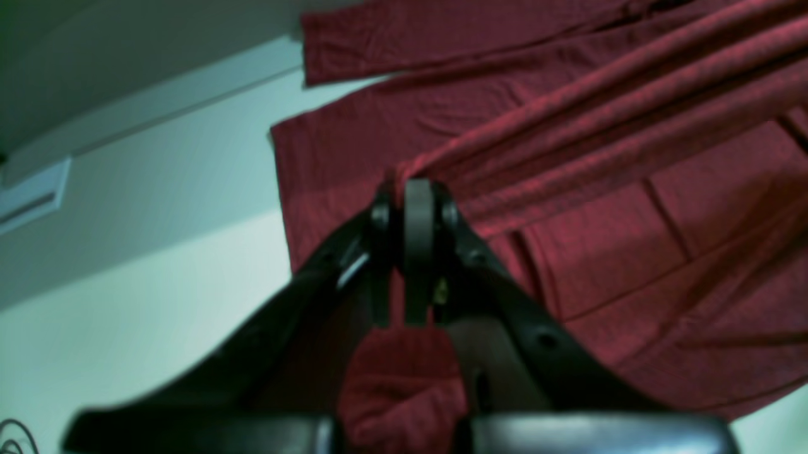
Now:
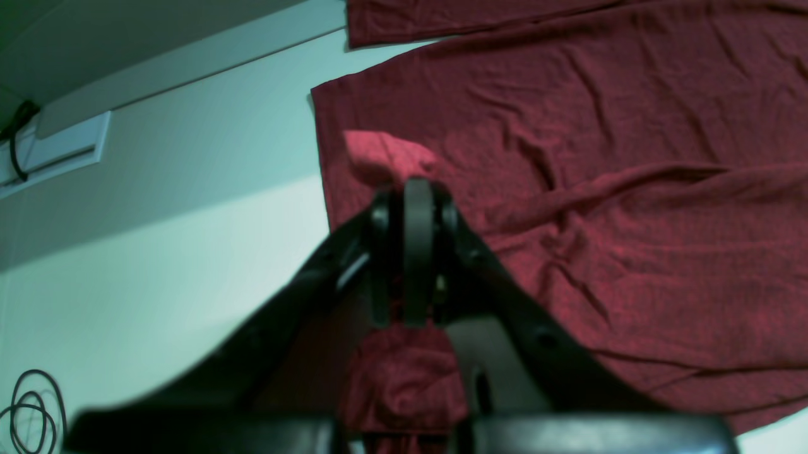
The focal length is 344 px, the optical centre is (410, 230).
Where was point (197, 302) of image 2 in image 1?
[163, 342]
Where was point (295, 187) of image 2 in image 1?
[256, 221]
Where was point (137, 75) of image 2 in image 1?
[100, 119]
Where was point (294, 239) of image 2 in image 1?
[257, 272]
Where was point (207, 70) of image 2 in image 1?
[169, 111]
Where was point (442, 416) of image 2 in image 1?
[405, 436]
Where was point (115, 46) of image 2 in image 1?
[76, 92]
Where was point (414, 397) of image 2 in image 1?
[377, 420]
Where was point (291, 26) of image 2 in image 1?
[251, 67]
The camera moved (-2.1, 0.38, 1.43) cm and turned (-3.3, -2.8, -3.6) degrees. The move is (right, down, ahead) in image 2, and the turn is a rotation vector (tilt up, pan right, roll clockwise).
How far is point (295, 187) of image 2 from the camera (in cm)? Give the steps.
Match in image 1: (256, 221)
Lens distortion: small
Without the rotation = (256, 221) rotated by (3.3, 2.8, 3.6) degrees = (277, 193)
Disparity in x = 277 − 295 = -18 px
Pixels from centre = 277 − 410 = -133 px
Depth = (focal length × move right − pixels from centre × move ahead) / disparity = (344 × (-2.1) − (-133) × 1.43) / (-18) = (-722.4 − (-190.19)) / (-18) = -532.21 / (-18) = 29.6 cm
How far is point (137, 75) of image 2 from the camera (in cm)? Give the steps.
Match in image 1: (100, 119)
Lens distortion: small
Without the rotation = (100, 119) rotated by (3.3, 2.8, 3.6) degrees = (131, 83)
Disparity in y = 83 − 75 = 8 px, too small to triangulate
Depth by eye ≈ 42.7 cm
